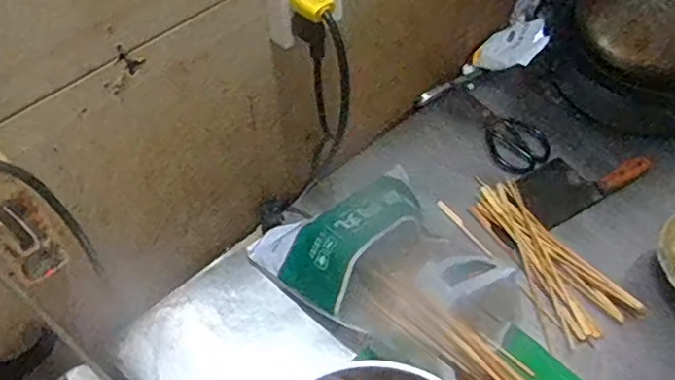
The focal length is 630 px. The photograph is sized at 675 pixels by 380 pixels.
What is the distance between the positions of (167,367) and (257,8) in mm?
508

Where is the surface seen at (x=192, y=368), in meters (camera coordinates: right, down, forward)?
(-0.206, 0.253, 0.885)

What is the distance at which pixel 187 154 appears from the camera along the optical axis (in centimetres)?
79.5

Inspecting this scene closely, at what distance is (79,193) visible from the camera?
0.692 meters

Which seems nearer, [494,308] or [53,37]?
[53,37]

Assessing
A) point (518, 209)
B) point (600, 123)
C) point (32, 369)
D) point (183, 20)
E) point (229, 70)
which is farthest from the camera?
point (600, 123)

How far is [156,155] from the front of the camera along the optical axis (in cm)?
75.3

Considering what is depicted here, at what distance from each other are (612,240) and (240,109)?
63.8 centimetres

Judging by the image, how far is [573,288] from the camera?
94.5 centimetres

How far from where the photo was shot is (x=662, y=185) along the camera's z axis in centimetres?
106.6

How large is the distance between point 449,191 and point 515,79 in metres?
0.279

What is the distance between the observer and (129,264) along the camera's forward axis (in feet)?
2.702

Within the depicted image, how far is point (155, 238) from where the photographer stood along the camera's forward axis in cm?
83.6

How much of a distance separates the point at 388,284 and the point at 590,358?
0.313 m

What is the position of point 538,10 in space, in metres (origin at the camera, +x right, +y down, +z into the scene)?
(0.370, -0.331, 1.171)

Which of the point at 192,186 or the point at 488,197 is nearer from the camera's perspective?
the point at 192,186

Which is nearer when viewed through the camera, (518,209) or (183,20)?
(183,20)

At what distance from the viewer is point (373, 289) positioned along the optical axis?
33.18 inches

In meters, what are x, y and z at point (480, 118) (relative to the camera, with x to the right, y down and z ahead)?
(0.260, -0.130, 1.149)

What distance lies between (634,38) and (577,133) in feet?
0.602

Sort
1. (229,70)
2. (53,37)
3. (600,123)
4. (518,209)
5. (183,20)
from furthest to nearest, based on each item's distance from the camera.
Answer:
(600,123) → (518,209) → (229,70) → (183,20) → (53,37)

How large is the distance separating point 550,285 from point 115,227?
0.629m

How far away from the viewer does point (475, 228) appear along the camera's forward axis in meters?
1.015
